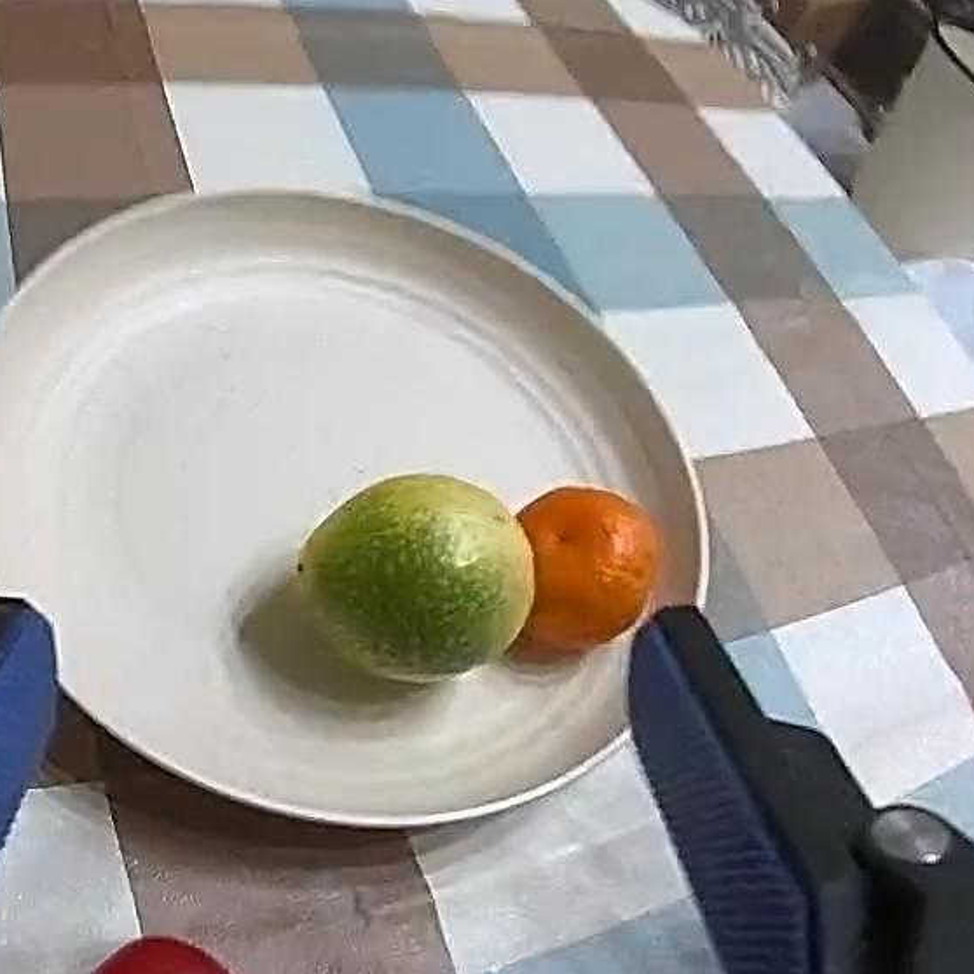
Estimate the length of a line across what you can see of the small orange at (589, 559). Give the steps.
Actual size ≈ 4.0 cm
Endpoints: (587, 487), (592, 645)
Size in the image = √((592 - 587)² + (645 - 487)²) = 158 px
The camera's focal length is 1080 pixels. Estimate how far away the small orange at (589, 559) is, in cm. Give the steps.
Depth = focal length × actual size / size in the image = 1080 × 4.0 / 158 = 27.3 cm
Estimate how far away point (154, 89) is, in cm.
39.7
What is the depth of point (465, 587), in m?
0.22
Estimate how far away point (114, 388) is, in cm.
28.9
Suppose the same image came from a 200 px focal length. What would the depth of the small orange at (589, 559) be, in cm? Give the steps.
Depth = focal length × actual size / size in the image = 200 × 4.0 / 158 = 5.1 cm
